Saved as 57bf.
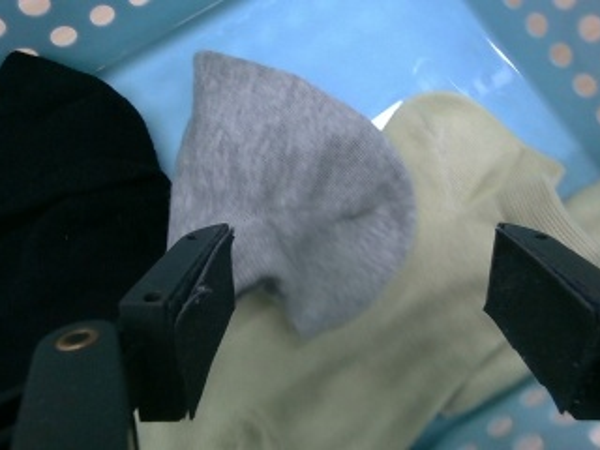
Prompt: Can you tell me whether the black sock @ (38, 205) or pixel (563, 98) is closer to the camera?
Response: the black sock @ (38, 205)

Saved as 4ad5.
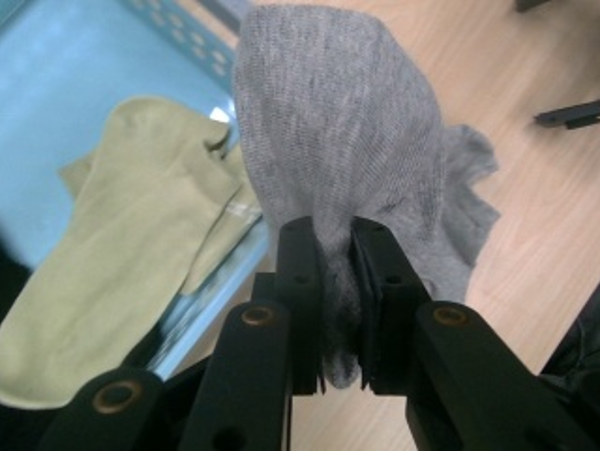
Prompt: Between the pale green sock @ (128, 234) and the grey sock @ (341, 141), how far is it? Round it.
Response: roughly 7 inches

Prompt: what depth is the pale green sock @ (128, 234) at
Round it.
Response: roughly 9 inches

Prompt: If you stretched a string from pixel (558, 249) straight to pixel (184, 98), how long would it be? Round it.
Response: roughly 11 inches

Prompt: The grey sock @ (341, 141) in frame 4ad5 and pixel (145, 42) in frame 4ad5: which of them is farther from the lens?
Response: pixel (145, 42) in frame 4ad5

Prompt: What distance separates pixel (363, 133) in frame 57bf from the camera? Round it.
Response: roughly 5 inches

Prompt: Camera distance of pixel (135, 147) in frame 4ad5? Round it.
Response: roughly 9 inches

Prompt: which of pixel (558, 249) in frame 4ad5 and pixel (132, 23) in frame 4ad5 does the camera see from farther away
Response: pixel (558, 249) in frame 4ad5

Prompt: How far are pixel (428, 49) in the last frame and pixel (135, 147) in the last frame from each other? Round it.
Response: roughly 8 inches

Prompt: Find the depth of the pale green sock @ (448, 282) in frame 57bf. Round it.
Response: roughly 6 inches

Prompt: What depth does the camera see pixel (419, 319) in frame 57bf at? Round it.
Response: roughly 6 inches

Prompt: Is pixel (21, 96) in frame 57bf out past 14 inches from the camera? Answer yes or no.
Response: no

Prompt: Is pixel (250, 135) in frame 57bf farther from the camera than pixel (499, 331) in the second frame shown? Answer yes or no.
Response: no

